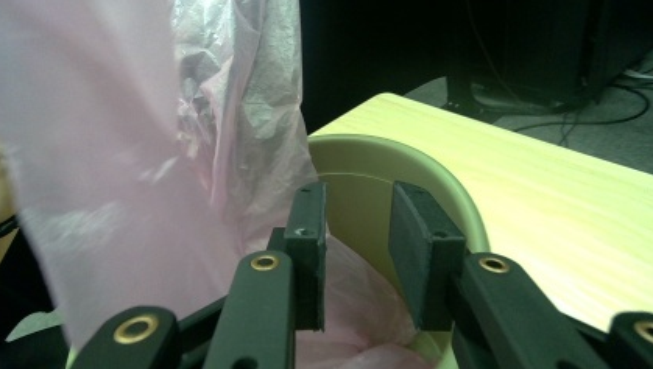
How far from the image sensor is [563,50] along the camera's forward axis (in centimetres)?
133.9

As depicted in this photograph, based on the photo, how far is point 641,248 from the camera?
319 mm

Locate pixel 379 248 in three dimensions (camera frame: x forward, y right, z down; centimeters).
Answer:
(28.0, 4.4, 5.3)

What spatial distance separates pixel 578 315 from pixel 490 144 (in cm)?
26.6

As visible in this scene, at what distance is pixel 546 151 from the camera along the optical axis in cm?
45.0

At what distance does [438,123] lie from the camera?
57.2cm

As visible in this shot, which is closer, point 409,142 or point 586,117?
point 409,142

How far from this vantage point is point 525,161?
0.45 meters

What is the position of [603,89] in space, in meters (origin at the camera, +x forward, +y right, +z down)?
(1.469, 1.210, -0.415)

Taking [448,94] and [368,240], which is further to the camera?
[448,94]

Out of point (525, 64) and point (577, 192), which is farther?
point (525, 64)

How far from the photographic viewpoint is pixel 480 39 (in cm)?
146.9

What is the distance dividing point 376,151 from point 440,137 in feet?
1.14

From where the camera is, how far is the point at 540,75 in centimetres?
145.5

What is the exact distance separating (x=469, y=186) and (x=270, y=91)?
38.3cm

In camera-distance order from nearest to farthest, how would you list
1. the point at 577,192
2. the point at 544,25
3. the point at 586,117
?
the point at 577,192, the point at 544,25, the point at 586,117

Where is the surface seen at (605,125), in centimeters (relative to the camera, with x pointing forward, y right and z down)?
(141.6, 117.2, -24.9)

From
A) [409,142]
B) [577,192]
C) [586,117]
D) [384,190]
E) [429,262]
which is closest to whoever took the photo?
[429,262]

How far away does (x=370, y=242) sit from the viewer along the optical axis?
283mm

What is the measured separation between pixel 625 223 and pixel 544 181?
90 millimetres

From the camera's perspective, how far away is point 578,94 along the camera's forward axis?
1.45 m

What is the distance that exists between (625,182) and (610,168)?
0.087 feet

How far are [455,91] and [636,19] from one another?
0.72m
